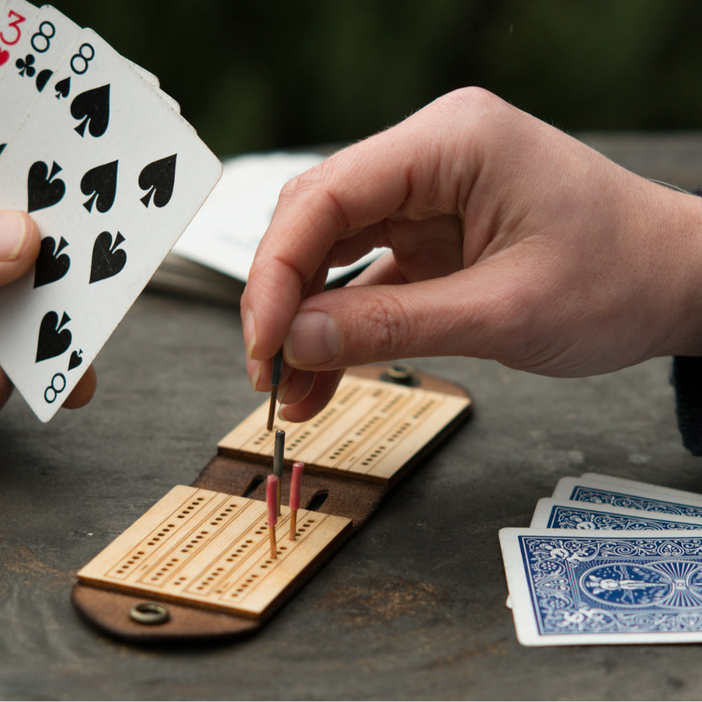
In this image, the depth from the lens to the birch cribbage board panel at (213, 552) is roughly 0.400 m.
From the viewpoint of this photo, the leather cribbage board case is 0.415 m away.
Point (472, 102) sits 0.422 m from the camera.
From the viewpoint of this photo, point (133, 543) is 0.403 m away.
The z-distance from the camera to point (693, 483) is 0.470 m.
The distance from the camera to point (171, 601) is 0.379 m.
